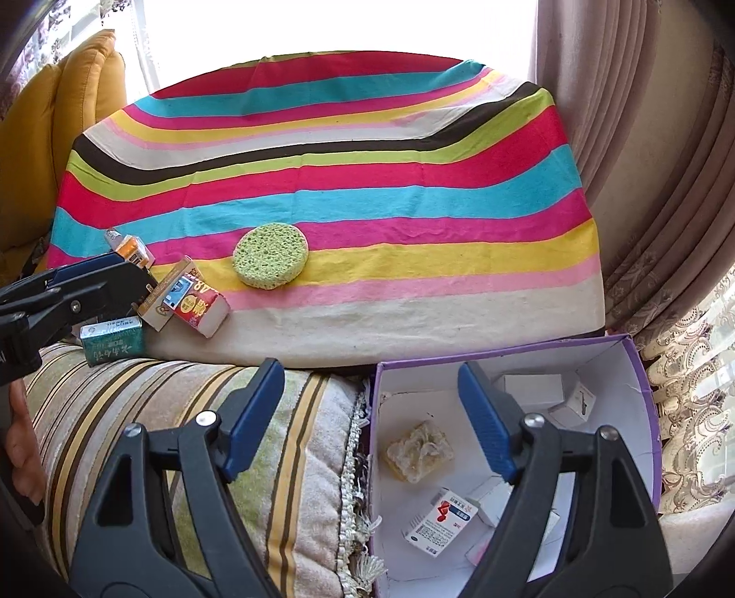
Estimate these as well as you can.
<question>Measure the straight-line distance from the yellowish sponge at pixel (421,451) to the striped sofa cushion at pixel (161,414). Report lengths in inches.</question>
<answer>8.7 inches</answer>
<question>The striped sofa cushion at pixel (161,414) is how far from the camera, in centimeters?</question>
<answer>12.3 centimeters</answer>
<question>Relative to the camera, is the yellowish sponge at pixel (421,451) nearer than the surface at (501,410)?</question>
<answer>no</answer>
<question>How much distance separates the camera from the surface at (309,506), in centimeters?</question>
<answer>11.3 centimeters</answer>
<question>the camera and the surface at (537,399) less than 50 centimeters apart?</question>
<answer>yes</answer>
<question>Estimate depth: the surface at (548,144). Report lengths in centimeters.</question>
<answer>28.9 centimeters</answer>
